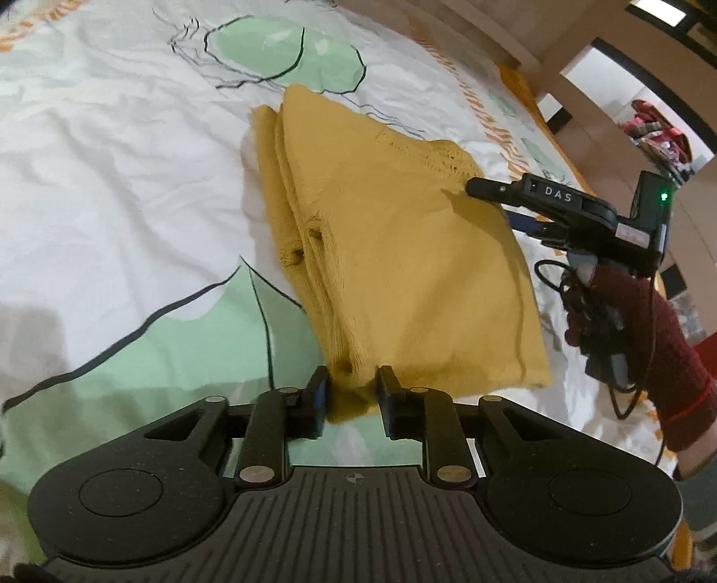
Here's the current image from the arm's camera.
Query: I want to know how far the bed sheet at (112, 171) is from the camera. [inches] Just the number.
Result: 5.6
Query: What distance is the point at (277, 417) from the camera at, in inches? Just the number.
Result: 3.3
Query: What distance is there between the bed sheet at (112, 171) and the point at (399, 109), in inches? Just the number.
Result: 13.3
